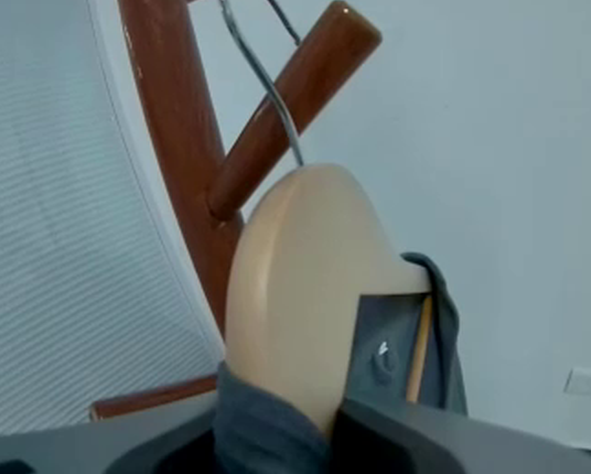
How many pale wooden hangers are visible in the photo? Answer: There is one pale wooden hanger visible.
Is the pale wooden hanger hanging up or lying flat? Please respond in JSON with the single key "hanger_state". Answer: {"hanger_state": "hanging up"}
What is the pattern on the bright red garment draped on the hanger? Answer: The garment is plain dark grey, not red.
Let me know the depth of the slanted peg at pixel (x=299, y=96). I need it in meters. Answer: 0.076 metres.
